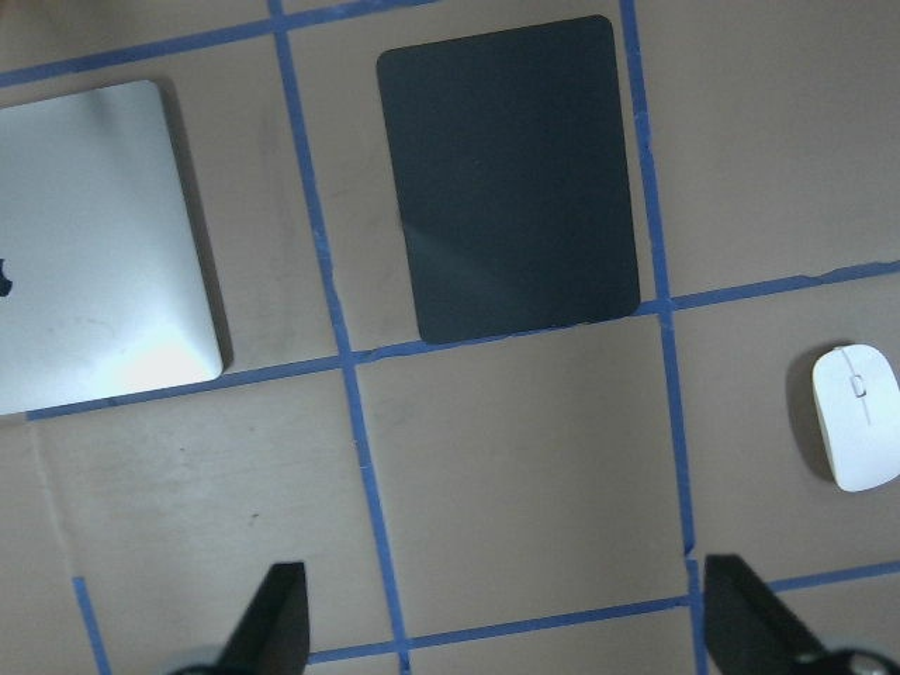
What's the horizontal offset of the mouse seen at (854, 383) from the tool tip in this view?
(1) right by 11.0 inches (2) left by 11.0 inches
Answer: (1)
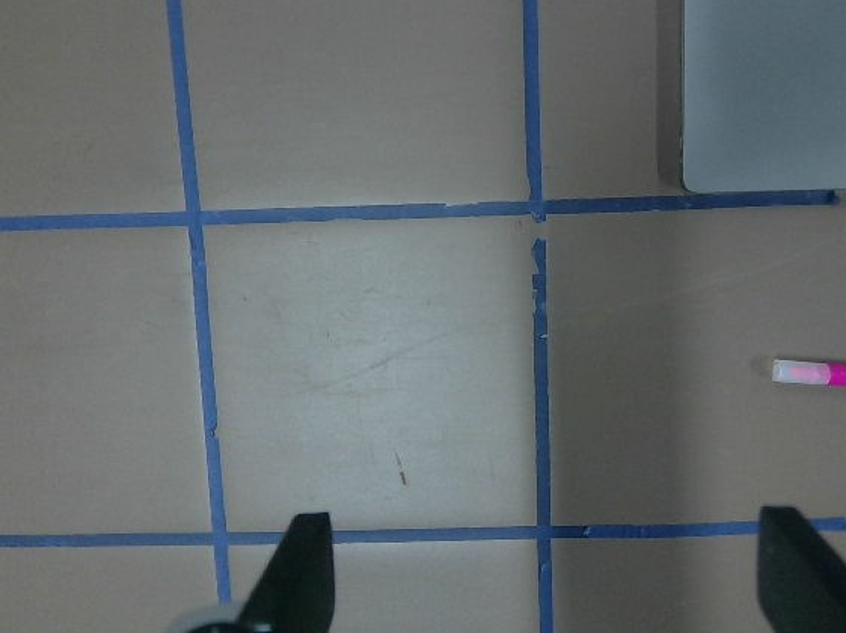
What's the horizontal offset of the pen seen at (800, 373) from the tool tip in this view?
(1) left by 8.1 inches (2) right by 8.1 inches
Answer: (2)
